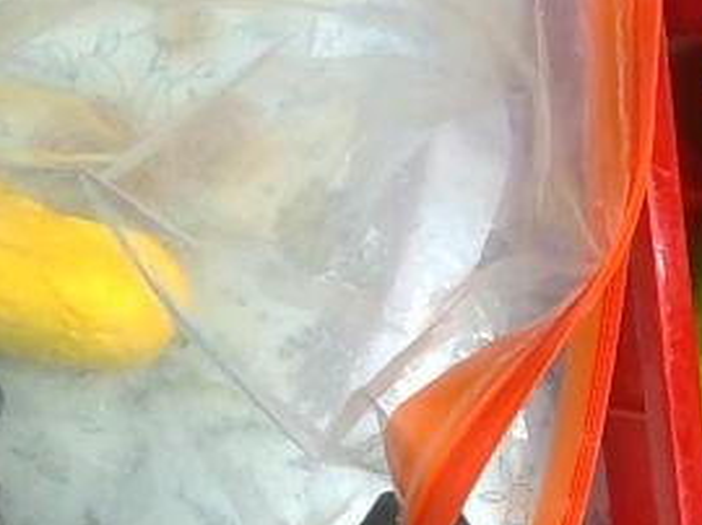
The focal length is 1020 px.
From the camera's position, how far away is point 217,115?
342mm

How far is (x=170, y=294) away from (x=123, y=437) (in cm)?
5.5

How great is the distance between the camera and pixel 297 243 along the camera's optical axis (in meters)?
0.348

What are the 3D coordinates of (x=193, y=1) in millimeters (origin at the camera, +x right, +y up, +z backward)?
(-50, 83, -346)

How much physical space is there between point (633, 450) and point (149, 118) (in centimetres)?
19.3

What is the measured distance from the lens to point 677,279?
30.3 centimetres

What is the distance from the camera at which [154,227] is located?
0.323 metres

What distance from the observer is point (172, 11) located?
0.344 meters

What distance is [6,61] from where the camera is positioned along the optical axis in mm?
329

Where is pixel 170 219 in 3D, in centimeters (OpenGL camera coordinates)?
(-5.6, 1.3, -33.0)

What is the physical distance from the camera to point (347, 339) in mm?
350

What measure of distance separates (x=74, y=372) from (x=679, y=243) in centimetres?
19.2

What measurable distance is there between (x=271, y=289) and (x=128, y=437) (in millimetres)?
67

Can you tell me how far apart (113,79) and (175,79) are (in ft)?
0.063

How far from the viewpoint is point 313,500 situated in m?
0.346

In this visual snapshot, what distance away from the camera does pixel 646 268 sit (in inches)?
12.10

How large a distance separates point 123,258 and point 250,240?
56 millimetres

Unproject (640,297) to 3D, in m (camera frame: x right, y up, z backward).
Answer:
(0.090, -0.011, -0.312)
